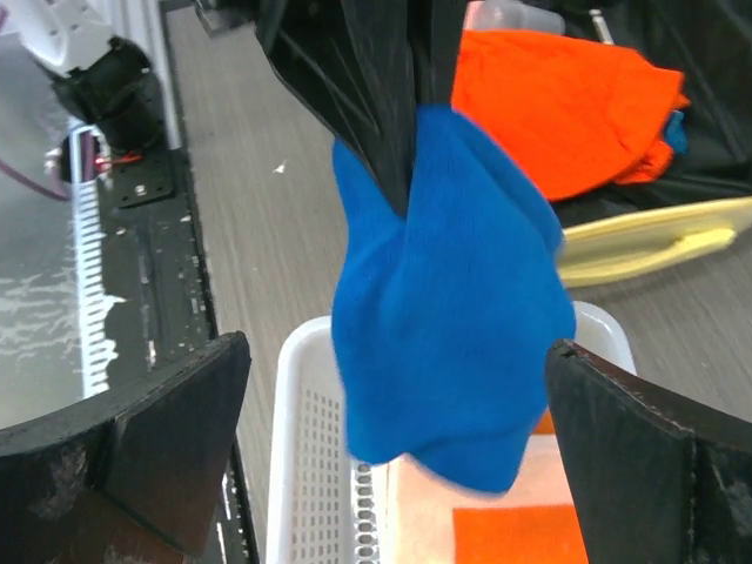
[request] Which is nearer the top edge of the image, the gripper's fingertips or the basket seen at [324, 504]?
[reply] the gripper's fingertips
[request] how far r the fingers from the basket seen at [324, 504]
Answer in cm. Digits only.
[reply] 30.1
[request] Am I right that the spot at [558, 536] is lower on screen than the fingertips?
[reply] yes
